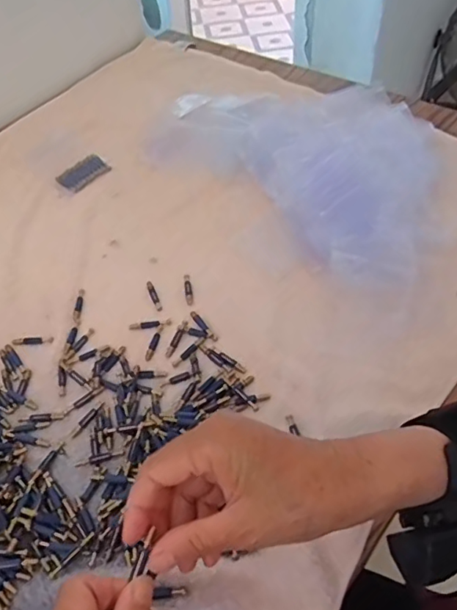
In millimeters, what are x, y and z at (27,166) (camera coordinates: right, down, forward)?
(-250, -170, 685)

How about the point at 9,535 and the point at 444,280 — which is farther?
the point at 444,280

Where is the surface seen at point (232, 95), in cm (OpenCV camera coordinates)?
(0.5, -27.3, 74.0)

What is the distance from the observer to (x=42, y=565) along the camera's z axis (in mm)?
374

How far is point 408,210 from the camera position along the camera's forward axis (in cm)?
56.5

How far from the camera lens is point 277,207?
599 millimetres

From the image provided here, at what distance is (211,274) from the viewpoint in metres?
0.557

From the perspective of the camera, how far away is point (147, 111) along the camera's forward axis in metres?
0.750

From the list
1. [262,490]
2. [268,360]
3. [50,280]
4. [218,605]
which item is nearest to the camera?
[262,490]

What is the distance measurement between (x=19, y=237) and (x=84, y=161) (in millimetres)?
143

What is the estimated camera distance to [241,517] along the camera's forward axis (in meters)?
0.271

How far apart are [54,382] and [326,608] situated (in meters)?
0.289

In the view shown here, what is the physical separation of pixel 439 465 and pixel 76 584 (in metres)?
0.195

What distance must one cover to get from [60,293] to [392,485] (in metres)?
0.390

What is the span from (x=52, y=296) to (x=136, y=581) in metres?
0.345

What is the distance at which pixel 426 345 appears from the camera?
48.3cm

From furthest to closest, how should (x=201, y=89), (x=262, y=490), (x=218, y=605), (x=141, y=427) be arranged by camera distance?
(x=201, y=89) → (x=141, y=427) → (x=218, y=605) → (x=262, y=490)

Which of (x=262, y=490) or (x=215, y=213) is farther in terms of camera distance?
(x=215, y=213)

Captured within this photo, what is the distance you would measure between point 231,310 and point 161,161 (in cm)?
26.2

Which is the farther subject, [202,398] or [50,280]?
[50,280]

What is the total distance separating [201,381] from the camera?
47.3cm

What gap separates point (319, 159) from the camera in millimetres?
555

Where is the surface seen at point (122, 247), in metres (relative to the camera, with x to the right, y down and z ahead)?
(-0.115, -0.062, 0.598)
